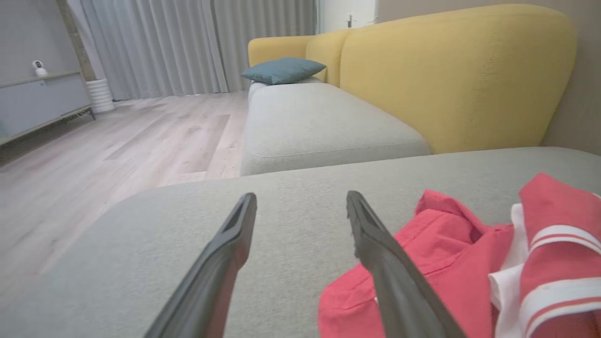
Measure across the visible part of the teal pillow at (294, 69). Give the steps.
Real size ≈ 65.7 cm
Opposite edges: (242, 75), (326, 66)
Size in pixels = sqrt((326 - 242)^2 + (75 - 66)^2) = 84 px
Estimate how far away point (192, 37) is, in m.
3.110
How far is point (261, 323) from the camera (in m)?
0.202
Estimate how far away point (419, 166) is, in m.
0.440
